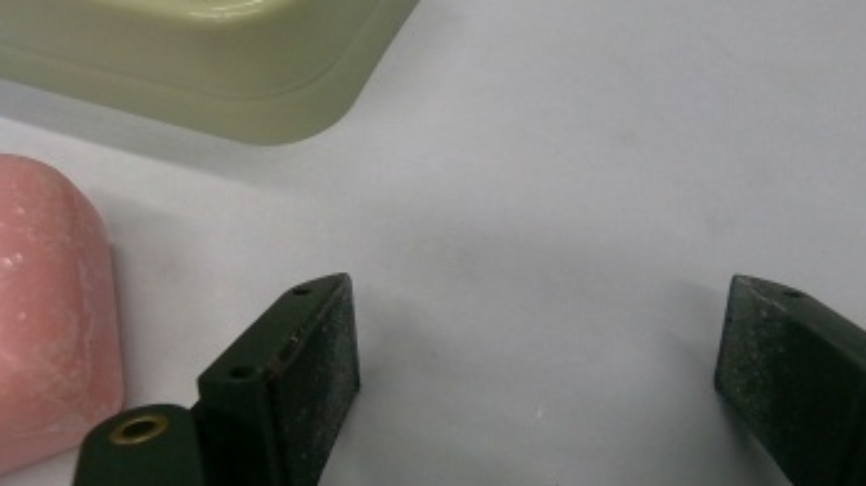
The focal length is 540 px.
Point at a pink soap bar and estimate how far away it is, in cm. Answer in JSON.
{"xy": [45, 388], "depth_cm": 8.1}
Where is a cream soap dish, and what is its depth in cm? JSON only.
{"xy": [239, 65], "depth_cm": 11.4}
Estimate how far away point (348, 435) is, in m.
0.099
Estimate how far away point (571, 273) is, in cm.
11.4
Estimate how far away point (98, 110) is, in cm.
13.8
